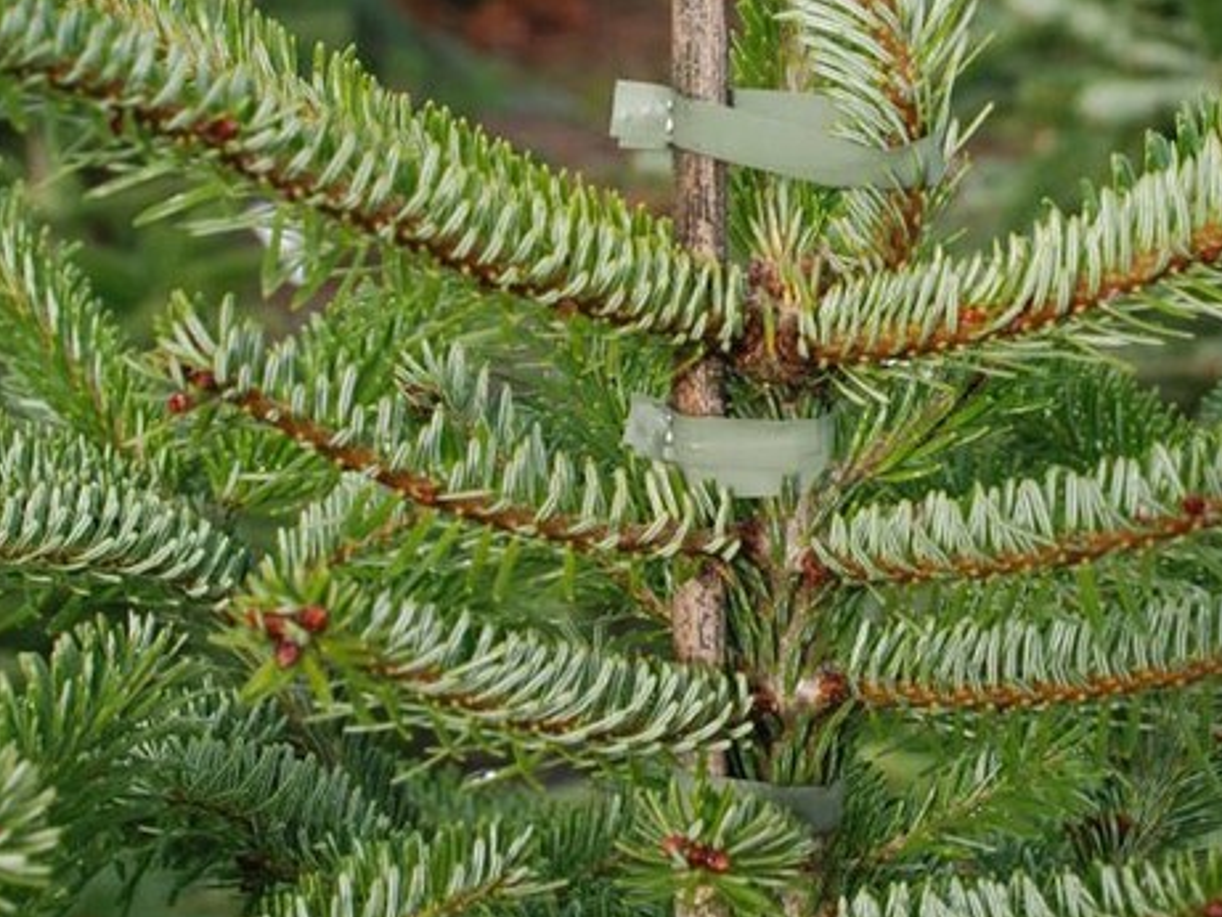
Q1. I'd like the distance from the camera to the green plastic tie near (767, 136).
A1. 1070 millimetres

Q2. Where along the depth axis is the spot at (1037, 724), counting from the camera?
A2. 1080 millimetres

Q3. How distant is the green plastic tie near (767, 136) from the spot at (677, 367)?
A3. 68 millimetres

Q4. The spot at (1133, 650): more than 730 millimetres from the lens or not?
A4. yes

